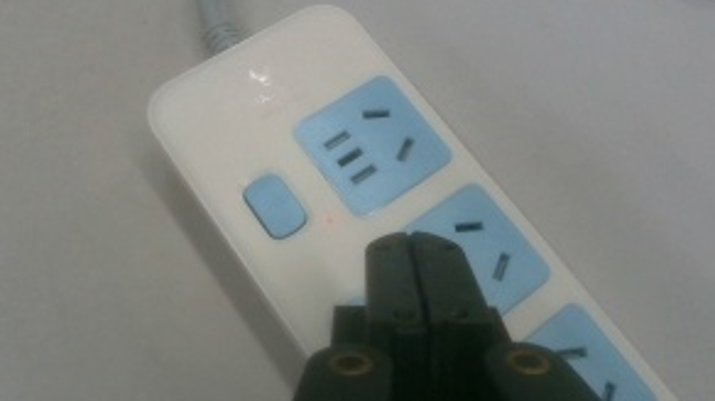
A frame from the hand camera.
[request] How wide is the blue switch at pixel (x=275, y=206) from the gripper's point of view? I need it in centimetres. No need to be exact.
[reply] Just about 1 centimetre.
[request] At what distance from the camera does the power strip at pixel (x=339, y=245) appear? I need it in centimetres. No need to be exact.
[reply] 14 centimetres or so.
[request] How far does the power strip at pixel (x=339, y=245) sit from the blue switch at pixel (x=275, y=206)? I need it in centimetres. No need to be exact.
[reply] It comes to 2 centimetres.
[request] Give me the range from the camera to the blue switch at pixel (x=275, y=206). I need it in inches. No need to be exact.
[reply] It's 6 inches away.
